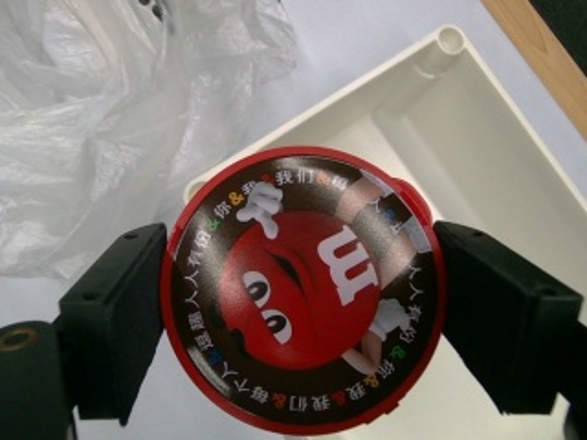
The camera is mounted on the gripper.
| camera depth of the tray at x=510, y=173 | 27.0 centimetres |
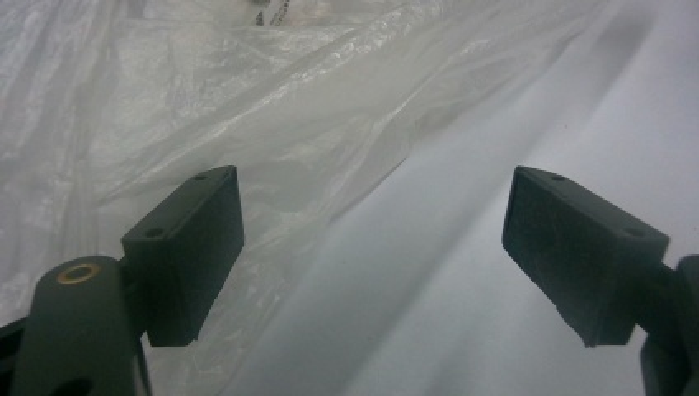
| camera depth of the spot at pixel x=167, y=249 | 6.9 centimetres |
